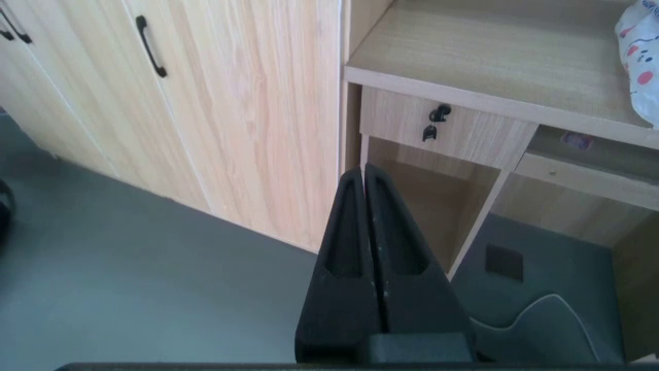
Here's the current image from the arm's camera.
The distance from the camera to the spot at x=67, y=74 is 815 millimeters.
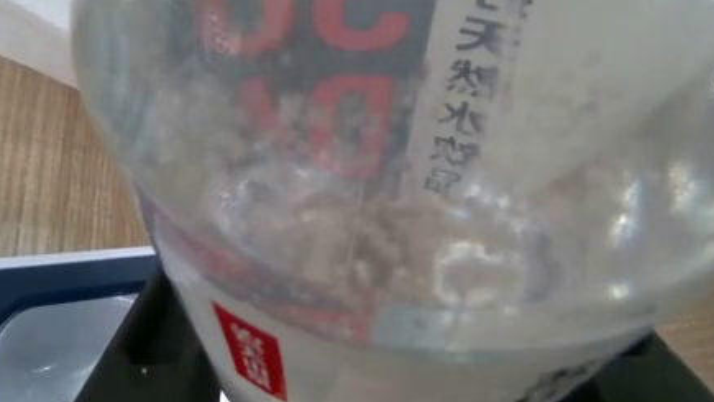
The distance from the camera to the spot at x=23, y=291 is 144 millimeters.
